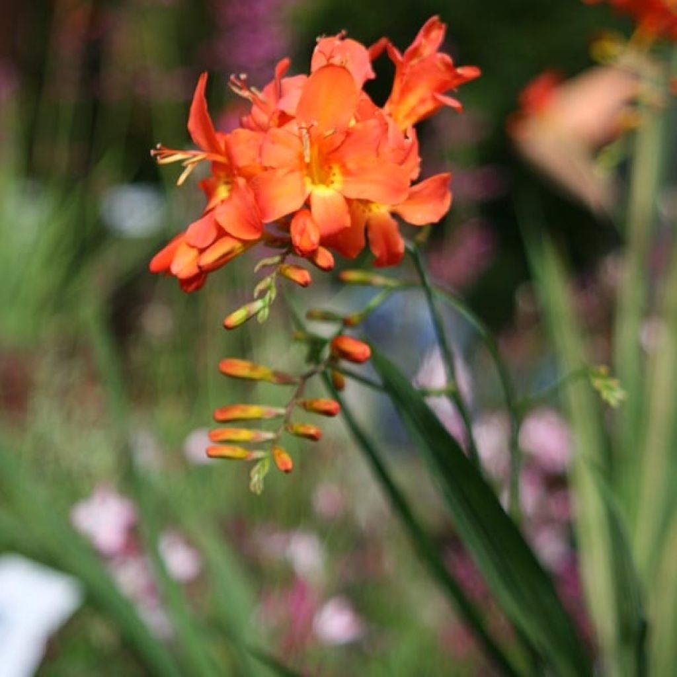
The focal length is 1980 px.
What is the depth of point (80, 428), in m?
1.646
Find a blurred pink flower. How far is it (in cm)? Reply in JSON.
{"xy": [439, 381], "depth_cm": 138.5}
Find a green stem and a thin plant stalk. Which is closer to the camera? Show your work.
Green stem: at (637, 289), depth ≈ 111.4 cm
Thin plant stalk: at (445, 352), depth ≈ 76.1 cm
Comparison: 76.1 < 111.4
Closer to the camera: thin plant stalk
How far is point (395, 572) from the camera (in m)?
1.265
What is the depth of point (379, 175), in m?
0.694
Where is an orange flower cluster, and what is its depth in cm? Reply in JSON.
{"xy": [318, 160], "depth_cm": 69.7}
